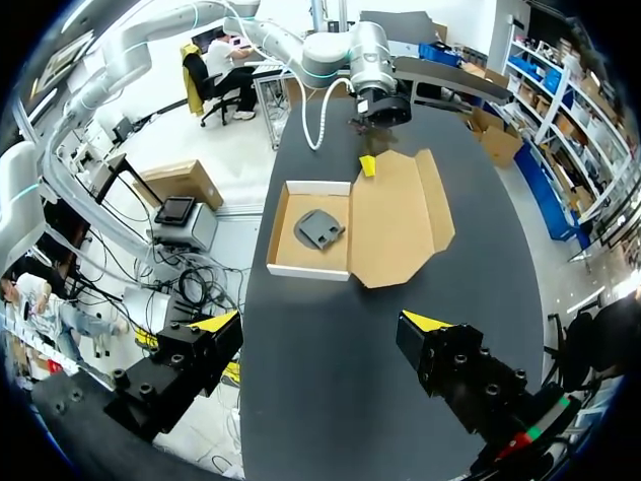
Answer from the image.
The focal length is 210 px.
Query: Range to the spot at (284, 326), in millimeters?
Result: 347mm.
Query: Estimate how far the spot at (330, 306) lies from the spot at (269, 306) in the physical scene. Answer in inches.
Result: 4.3in.
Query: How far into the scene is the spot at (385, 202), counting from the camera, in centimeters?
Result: 37.1cm.
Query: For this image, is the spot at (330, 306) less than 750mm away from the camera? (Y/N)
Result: Y.
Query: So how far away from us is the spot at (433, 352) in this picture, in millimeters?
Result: 67mm.
